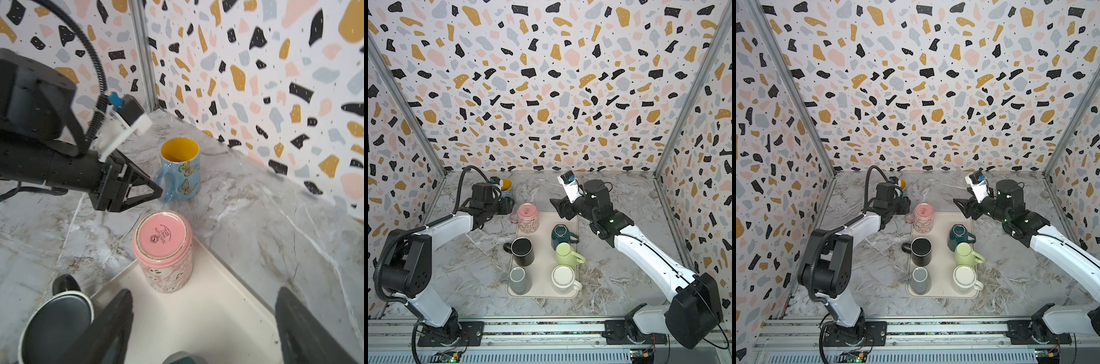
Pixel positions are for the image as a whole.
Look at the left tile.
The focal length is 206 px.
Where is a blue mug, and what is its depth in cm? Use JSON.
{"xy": [181, 177], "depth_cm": 43.4}
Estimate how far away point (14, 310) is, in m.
0.34
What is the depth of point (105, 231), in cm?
43.6
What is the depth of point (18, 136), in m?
0.22
